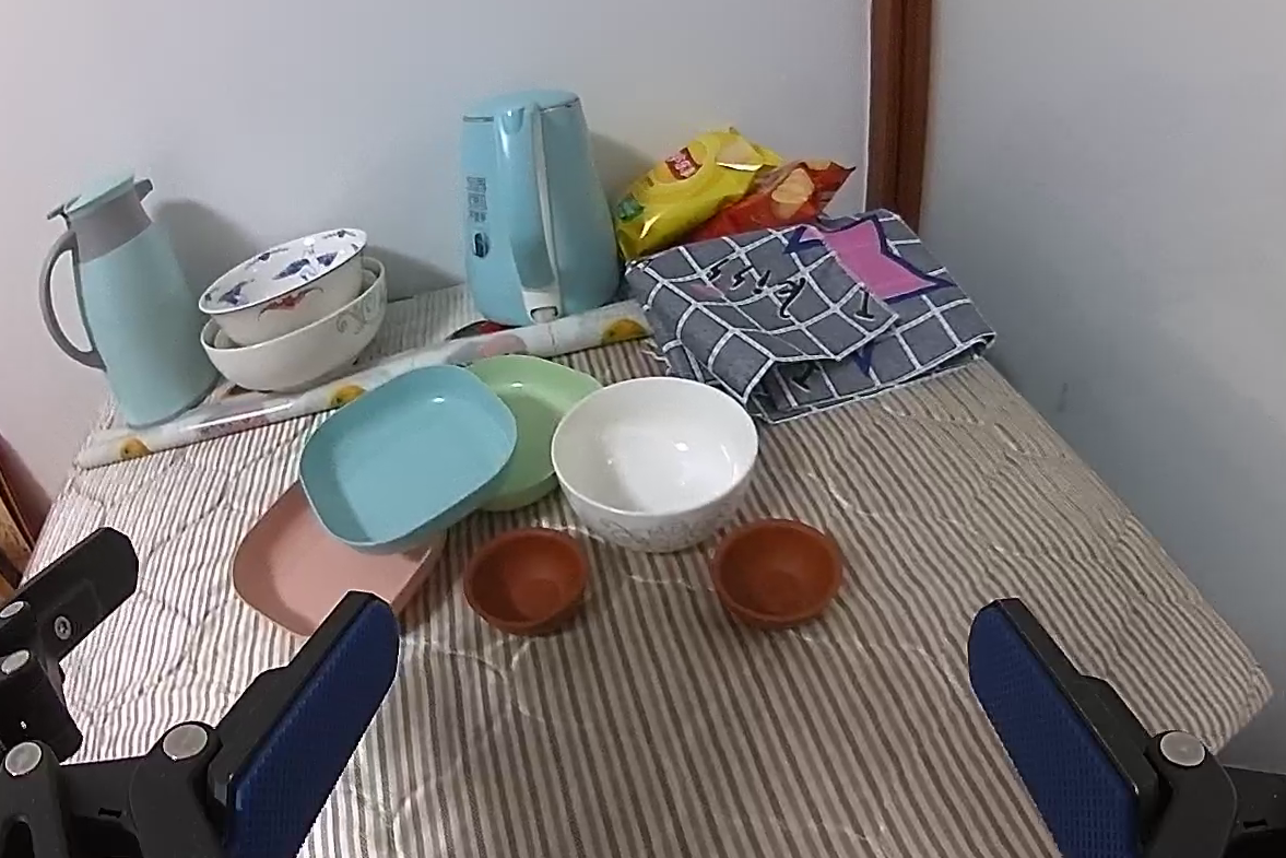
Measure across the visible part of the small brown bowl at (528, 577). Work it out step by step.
Physical size ≈ 7.1 cm
Edges: (462, 582), (586, 582)
Size in the image = 586 − 462 = 124 px
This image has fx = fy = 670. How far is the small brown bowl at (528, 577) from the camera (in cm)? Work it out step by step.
Distance = focal length × physical size ÷ size in the image = 670 × 7.1 ÷ 124 = 38.4 cm
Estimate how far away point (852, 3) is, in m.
0.654
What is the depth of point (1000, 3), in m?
0.516
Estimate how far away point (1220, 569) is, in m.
0.418
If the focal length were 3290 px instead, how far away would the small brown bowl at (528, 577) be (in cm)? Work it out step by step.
Distance = focal length × physical size ÷ size in the image = 3290 × 7.1 ÷ 124 = 188.4 cm
